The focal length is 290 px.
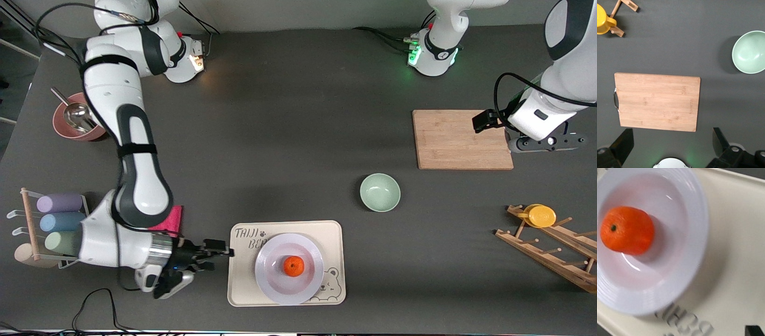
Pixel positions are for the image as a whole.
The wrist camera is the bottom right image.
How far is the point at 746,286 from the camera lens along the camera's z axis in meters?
0.330

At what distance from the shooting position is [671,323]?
1.238 feet

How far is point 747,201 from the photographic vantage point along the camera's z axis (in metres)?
0.339

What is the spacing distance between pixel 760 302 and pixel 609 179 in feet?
0.917

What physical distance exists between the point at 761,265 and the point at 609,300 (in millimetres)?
211

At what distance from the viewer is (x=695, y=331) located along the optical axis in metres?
0.359

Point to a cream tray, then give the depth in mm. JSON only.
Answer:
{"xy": [760, 241], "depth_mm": 327}

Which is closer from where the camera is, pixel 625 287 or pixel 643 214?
pixel 643 214

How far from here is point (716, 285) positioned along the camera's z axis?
0.350 meters

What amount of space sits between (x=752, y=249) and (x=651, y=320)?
16.8cm

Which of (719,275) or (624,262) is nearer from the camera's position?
(719,275)

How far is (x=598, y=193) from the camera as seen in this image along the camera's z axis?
441mm

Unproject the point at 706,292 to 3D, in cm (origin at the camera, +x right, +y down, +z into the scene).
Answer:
(3.1, 5.0, 35.6)

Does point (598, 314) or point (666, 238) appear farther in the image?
point (598, 314)

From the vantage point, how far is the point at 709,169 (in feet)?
1.210

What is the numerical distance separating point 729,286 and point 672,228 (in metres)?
0.111

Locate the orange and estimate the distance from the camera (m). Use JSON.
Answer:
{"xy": [628, 229], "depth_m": 0.360}

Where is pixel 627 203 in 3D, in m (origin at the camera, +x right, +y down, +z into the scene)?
(-0.083, -0.075, 0.433)

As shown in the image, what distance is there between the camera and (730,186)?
1.156 feet

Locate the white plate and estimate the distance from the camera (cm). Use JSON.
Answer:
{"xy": [679, 189], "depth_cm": 37.2}
